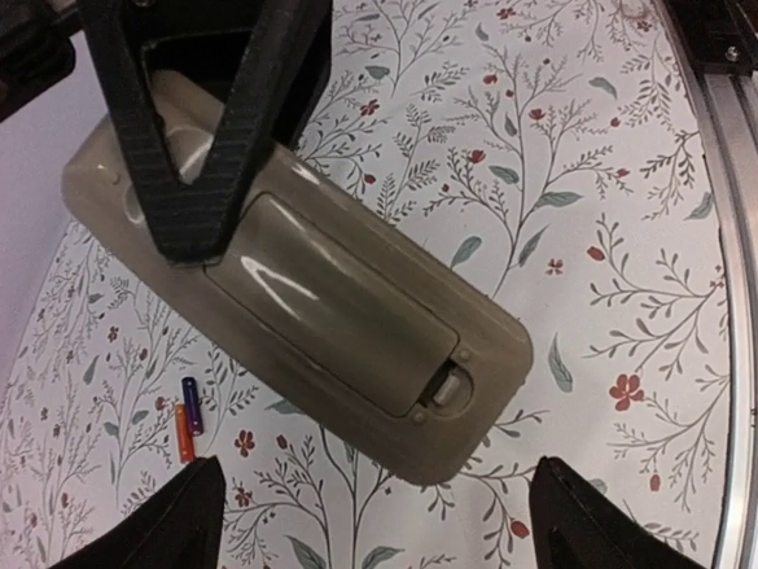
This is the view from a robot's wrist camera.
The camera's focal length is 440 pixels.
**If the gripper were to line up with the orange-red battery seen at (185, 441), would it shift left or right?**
Left.

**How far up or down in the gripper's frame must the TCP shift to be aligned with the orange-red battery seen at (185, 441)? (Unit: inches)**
5.5 inches down.

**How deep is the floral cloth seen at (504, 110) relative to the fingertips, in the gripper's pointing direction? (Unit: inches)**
Approximately 10.3 inches.

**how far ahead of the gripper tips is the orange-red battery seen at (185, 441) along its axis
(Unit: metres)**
Approximately 0.130 metres.

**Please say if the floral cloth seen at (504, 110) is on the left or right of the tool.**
Right.

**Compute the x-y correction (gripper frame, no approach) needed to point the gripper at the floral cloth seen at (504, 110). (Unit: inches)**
3.7 inches right / 2.3 inches up.

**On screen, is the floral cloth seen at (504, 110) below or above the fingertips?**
Above.

